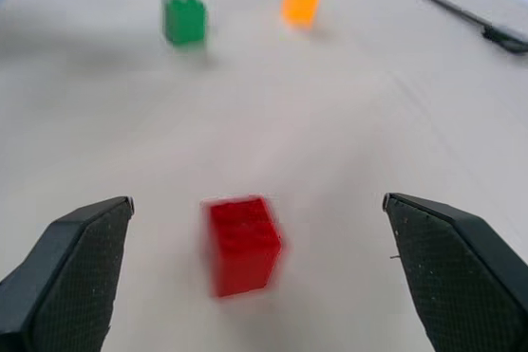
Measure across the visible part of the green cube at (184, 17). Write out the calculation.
Physical span: about 4.0 cm
Edge pixels: (164, 18), (206, 17)
Span in pixels = sqrt((206 - 164)^2 + (18 - 17)^2) = 42 px
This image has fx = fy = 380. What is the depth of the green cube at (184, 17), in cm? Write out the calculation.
Distance = focal length * physical span / span in pixels = 380 * 4.0 / 42 = 36.2 cm
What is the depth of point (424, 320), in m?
0.08
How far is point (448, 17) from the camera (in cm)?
53.7
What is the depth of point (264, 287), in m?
0.19
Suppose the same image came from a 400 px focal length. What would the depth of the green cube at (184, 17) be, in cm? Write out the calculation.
Distance = focal length * physical span / span in pixels = 400 * 4.0 / 42 = 38.1 cm
